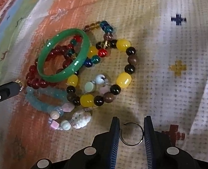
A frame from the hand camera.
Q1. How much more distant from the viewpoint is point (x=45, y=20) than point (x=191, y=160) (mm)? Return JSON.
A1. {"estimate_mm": 196}

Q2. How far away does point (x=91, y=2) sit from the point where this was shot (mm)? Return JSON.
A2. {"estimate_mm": 211}

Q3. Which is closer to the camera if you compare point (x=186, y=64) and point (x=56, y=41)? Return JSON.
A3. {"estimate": "point (x=186, y=64)"}

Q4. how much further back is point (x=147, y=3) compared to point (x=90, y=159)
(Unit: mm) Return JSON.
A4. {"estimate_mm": 91}

